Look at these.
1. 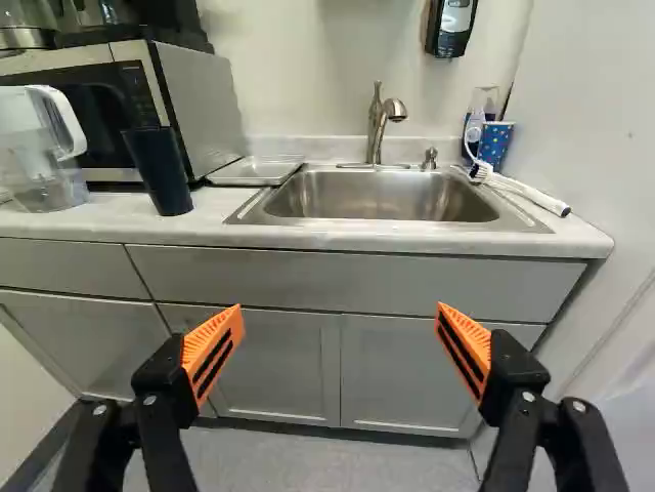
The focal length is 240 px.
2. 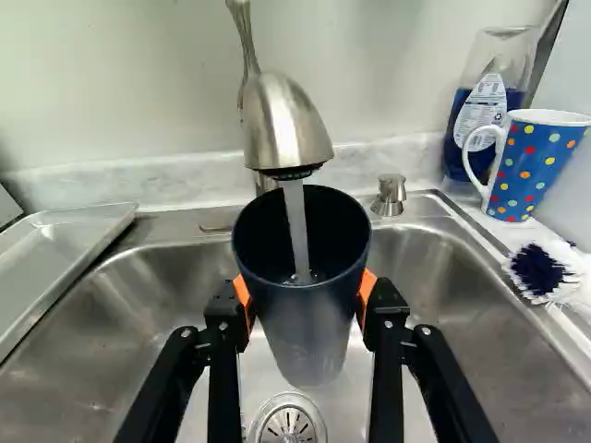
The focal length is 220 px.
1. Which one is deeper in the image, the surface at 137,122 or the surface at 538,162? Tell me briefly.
I'd go with the surface at 137,122.
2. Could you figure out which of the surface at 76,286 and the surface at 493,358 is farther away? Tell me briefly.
That would be the surface at 76,286.
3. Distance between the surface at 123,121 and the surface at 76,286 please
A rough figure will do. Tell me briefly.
Around 272 millimeters.
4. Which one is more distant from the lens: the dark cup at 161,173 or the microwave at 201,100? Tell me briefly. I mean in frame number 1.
It would be the microwave.
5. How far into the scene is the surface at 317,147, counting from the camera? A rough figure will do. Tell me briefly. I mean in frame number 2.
The camera is 114 millimeters from the surface at 317,147.
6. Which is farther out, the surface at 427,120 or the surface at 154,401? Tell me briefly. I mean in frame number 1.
The surface at 427,120, by depth.
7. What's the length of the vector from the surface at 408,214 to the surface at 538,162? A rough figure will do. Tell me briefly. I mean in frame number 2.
Around 153 millimeters.
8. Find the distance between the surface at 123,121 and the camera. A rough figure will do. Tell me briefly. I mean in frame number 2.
It's 362 millimeters away.
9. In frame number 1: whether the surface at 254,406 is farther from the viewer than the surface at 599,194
yes
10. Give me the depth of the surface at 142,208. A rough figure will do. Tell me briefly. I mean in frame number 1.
The depth is 525 millimeters.
